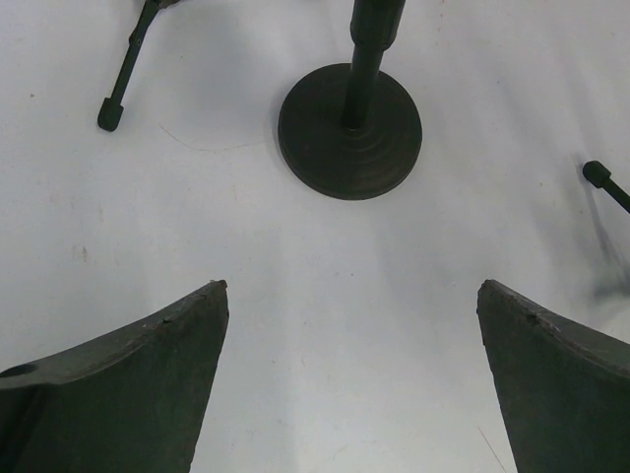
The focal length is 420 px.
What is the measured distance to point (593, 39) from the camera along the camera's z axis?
0.361m

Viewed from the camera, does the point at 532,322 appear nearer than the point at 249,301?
Yes

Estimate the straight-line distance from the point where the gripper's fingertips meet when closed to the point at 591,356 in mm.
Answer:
83

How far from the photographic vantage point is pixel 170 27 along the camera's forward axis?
0.349 metres

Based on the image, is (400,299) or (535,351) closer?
(535,351)

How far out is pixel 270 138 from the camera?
328mm

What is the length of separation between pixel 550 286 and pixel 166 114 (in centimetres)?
31.8

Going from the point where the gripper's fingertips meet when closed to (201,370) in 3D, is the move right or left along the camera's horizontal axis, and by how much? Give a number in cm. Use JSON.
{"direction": "left", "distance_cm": 4.6}

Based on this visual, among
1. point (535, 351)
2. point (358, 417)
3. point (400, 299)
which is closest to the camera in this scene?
point (535, 351)

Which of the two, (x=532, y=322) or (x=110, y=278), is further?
(x=110, y=278)

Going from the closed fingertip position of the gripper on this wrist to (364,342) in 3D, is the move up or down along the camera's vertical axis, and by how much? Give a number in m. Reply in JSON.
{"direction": "down", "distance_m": 0.054}

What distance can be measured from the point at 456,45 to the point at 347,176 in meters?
0.163

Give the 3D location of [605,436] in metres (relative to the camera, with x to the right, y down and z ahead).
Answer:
(0.051, 0.035, 0.069)

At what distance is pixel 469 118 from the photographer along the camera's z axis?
33.7 centimetres

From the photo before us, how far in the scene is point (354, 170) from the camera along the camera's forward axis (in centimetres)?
30.8

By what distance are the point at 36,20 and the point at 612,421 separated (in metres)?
0.432

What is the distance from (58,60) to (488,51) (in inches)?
13.59

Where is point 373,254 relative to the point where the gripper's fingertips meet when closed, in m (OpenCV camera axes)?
(0.030, -0.006, 0.158)

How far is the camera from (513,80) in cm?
34.7

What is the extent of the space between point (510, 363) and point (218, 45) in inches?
12.87

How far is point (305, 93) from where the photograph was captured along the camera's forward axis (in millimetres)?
320

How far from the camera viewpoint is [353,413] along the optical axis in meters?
0.280

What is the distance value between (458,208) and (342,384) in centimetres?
15.6

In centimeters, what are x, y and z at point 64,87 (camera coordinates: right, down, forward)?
(-18.5, -11.1, 33.3)

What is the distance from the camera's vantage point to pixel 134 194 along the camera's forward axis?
31.4 centimetres

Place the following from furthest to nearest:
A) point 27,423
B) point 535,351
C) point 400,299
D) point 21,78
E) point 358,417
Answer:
point 21,78 > point 400,299 > point 358,417 > point 535,351 > point 27,423

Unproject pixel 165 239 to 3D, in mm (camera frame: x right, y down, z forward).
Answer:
(-103, 2, 306)
